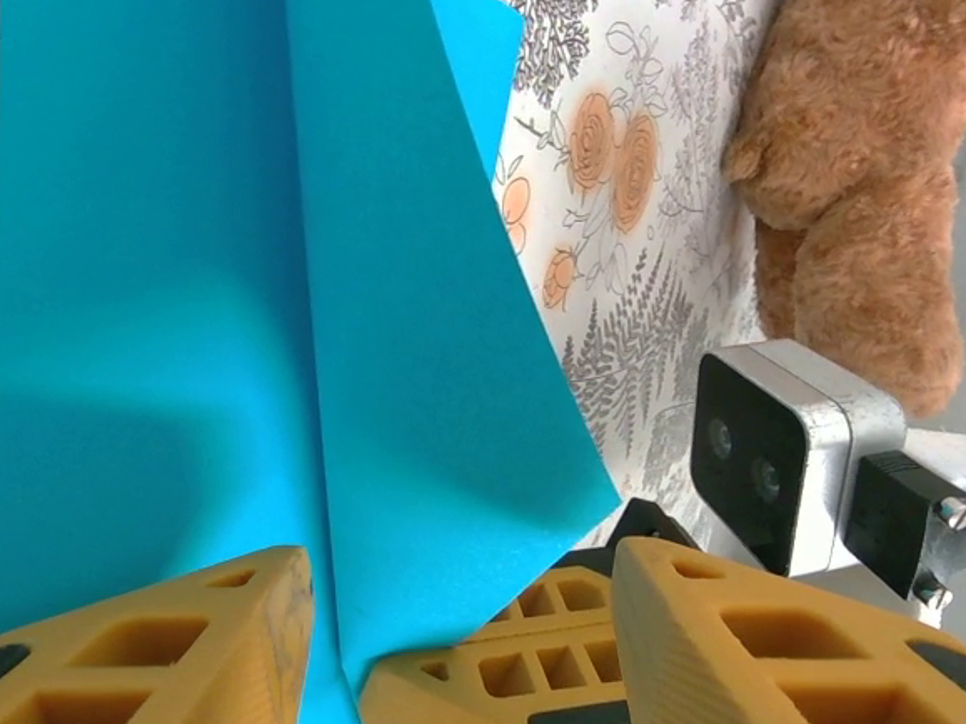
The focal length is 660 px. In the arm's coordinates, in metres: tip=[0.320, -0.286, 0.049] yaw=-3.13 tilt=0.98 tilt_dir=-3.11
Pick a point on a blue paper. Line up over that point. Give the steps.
Blue paper: at (179, 369)
Where the gripper would land: (290, 488)
Offset right in the picture ≈ -0.015 m
Offset up in the picture ≈ 0.029 m
Picture right, in the arm's axes = (cos(yaw), sin(yaw)) = (cos(-3.13), sin(-3.13)) = (-1.000, -0.012)
Picture up, in the arm's axes = (-sin(yaw), cos(yaw)) = (0.012, -1.000)
Move = offset right * picture right + offset up * picture up = -0.015 * (-1.000, -0.012) + 0.029 * (0.012, -1.000) = (0.015, -0.029) m
Goal = tip + move = (0.320, -0.286) + (0.015, -0.029) = (0.335, -0.315) m
Distance to move = sqrt(0.015^2 + (-0.029)^2) = 0.033 m
Lined up already (within 0.02 m)? 0.033 >= 0.02, so no
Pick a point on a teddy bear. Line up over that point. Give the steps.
Teddy bear: at (858, 102)
Where the gripper would land: (290, 488)
Offset right in the picture ≈ 0.276 m
Offset up in the picture ≈ 0.039 m
Picture right, in the arm's axes = (cos(yaw), sin(yaw)) = (cos(-3.13), sin(-3.13)) = (-1.000, -0.012)
Picture up, in the arm's axes = (-sin(yaw), cos(yaw)) = (0.012, -1.000)
Move = offset right * picture right + offset up * picture up = 0.276 * (-1.000, -0.012) + 0.039 * (0.012, -1.000) = (-0.276, -0.042) m
Goal = tip + move = (0.320, -0.286) + (-0.276, -0.042) = (0.044, -0.328) m
Distance to move = sqrt((-0.276)^2 + (-0.042)^2) = 0.279 m
Lined up already (within 0.02 m)? 0.279 >= 0.02, so no
